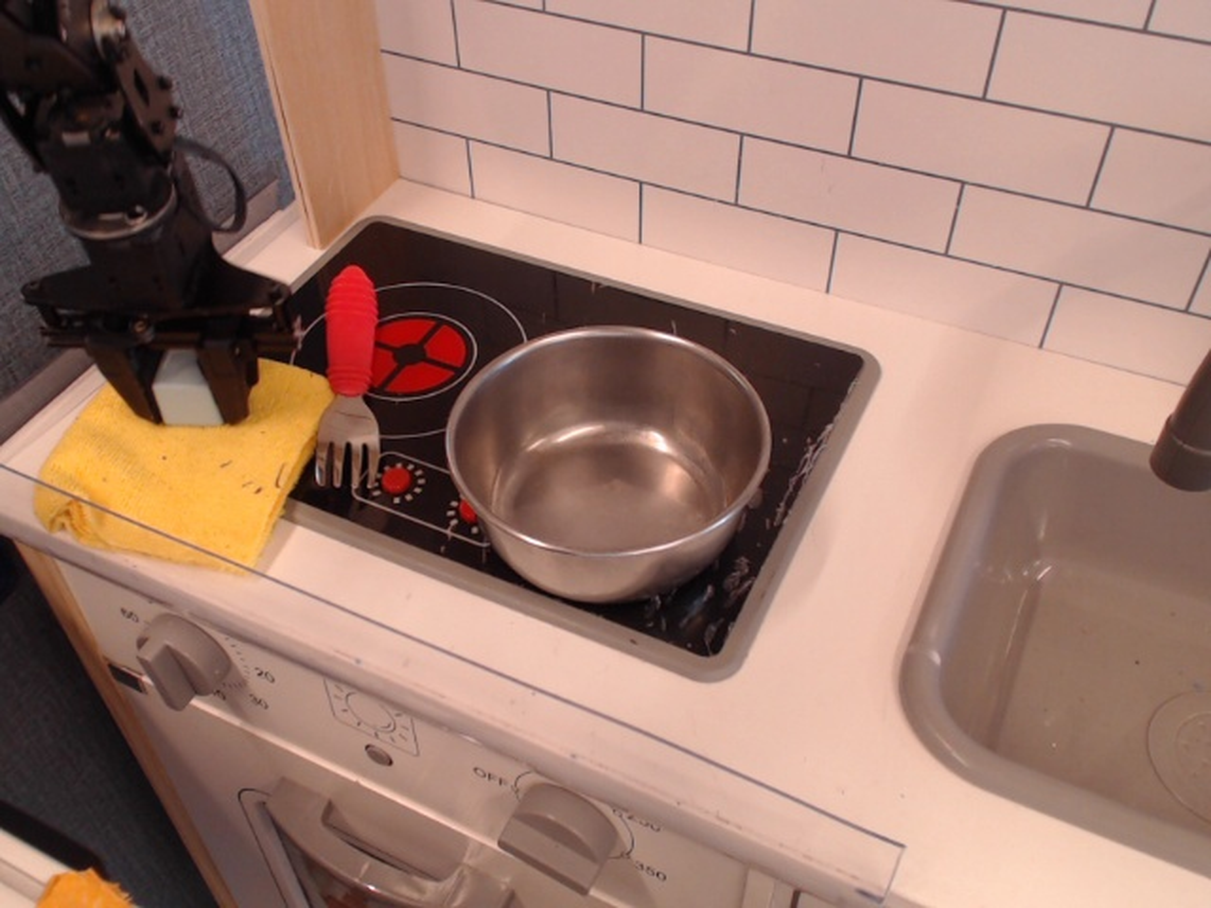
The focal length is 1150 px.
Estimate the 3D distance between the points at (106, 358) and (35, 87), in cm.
12.8
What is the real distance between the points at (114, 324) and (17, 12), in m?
0.17
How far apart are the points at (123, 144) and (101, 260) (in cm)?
5.4
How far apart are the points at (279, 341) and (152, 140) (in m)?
0.10
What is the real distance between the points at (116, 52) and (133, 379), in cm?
14.9
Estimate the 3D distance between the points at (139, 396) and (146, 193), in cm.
10.4
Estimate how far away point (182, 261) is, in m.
0.44
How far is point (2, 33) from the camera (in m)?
0.31
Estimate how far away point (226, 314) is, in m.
0.45
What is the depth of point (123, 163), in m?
0.39
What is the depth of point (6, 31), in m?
0.30
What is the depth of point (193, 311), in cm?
43.9
